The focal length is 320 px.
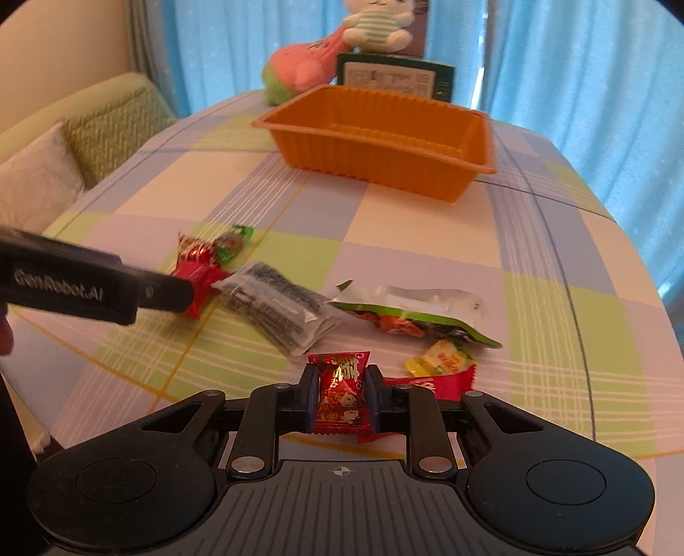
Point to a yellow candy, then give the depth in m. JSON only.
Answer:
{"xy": [444, 357], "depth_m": 0.192}

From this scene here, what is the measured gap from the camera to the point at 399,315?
20.0 cm

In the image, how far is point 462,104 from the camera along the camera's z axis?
67.0 cm

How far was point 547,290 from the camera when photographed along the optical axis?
25.2cm

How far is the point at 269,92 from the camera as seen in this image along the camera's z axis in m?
0.563

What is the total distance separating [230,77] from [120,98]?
47.3 cm

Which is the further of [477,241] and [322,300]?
[477,241]

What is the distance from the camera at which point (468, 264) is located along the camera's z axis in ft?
0.889

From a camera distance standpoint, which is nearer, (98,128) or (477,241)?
(477,241)

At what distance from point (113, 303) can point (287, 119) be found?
35.7cm

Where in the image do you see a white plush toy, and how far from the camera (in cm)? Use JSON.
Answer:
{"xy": [376, 25], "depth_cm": 40.6}

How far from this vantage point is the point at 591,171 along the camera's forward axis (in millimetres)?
619

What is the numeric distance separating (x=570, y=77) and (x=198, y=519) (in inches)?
36.89

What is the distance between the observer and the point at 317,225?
0.987 ft

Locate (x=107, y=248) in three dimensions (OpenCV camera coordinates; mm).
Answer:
(-255, -51, 277)

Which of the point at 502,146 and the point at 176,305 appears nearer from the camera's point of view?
the point at 176,305

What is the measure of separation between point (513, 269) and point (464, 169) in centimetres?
10.9

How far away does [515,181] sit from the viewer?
0.393m

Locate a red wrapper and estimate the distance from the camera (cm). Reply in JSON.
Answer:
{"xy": [435, 380], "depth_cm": 17.1}

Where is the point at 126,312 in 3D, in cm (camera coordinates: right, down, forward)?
(-9.2, 0.7, 11.3)
